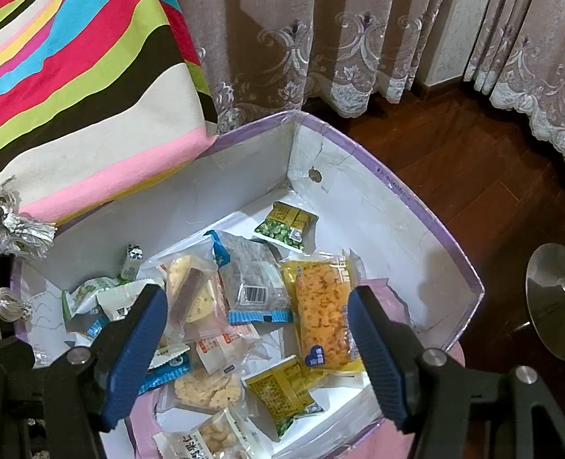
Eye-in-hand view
<question>Which of the spot at (x=10, y=53) and the spot at (x=122, y=138) is at the front, depth-wise?
[A] the spot at (x=122, y=138)
[B] the spot at (x=10, y=53)</question>
<answer>A</answer>
<question>How much larger is the depth of the spot at (x=506, y=105) than that of the spot at (x=340, y=215)?
[A] 164 mm
[B] 359 mm
[C] 787 mm</question>
<answer>C</answer>
<question>Give me the range from the camera to the spot at (x=215, y=24).
[A] 1471 mm
[B] 383 mm
[C] 939 mm
[D] 600 mm</question>
<answer>D</answer>
<question>So how far away from us is the spot at (x=25, y=155) in this picture?
[A] 215 mm
[B] 140 mm</question>
<answer>A</answer>
<question>Estimate, in the real 3D scene, the distance from the spot at (x=25, y=155) to the spot at (x=506, y=105).
[A] 3843 mm
[B] 1533 mm
[C] 2427 mm</question>
<answer>B</answer>
<question>What is the depth value of the spot at (x=221, y=299)?
[A] 143 mm
[B] 253 mm</question>
<answer>B</answer>
<question>Measure the spot at (x=340, y=215) to the spot at (x=215, y=24), straight line.
[A] 286 mm
[B] 957 mm
[C] 523 mm</question>
<answer>C</answer>
